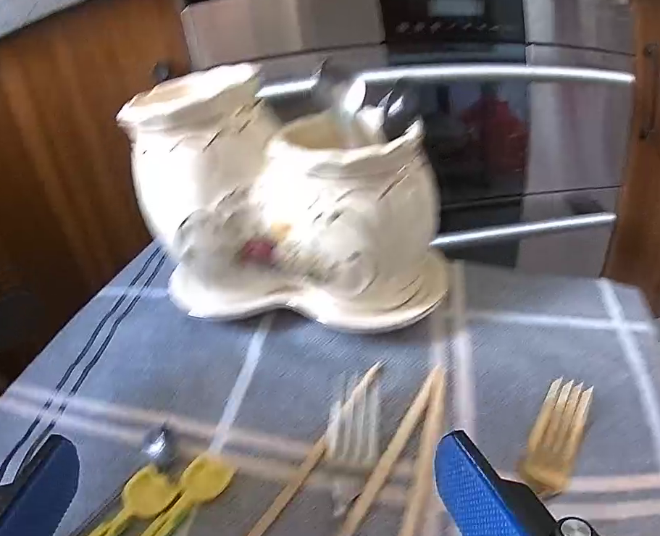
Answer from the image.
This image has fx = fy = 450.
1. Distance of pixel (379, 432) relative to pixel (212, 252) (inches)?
That's roughly 5.3 in.
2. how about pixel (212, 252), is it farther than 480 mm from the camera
no
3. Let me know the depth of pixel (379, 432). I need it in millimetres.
Its depth is about 215 mm.
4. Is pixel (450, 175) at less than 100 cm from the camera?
yes
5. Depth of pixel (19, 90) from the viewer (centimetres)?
It's 38.4 cm away.
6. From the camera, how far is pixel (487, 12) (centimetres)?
The camera is 44.0 cm from pixel (487, 12).
